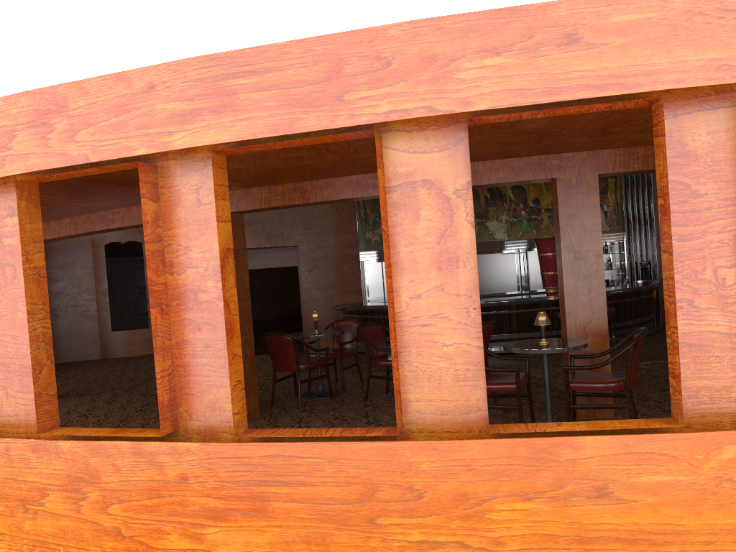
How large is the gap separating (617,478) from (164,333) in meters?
2.34

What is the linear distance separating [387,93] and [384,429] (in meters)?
1.60

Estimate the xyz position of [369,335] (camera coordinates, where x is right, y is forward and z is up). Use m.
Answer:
(0.01, 6.96, -0.55)

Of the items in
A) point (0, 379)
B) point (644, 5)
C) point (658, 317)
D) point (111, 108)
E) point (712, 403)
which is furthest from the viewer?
point (658, 317)

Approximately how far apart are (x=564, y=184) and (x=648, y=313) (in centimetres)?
917

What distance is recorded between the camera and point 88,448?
3.41 m

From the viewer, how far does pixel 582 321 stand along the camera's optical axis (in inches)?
212

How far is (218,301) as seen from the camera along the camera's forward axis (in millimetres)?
3374

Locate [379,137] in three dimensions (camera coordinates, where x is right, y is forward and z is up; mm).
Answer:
(57, 3075, 710)

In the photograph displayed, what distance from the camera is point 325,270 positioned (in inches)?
569

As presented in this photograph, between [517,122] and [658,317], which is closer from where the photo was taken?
[517,122]

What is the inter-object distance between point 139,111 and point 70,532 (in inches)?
89.9

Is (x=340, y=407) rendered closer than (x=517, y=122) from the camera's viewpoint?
No

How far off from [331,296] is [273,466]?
11.4 meters

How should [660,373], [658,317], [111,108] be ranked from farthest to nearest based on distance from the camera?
[658,317]
[660,373]
[111,108]

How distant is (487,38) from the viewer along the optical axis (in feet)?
9.18

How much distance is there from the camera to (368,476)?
2.98m

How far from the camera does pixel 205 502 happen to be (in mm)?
3201

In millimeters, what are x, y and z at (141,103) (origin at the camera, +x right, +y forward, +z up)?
(-1141, 3206, 914)

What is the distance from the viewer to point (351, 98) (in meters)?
2.93

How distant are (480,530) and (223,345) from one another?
5.17 feet

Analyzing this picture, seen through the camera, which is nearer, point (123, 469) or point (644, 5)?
point (644, 5)

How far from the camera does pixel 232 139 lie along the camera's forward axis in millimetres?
3071
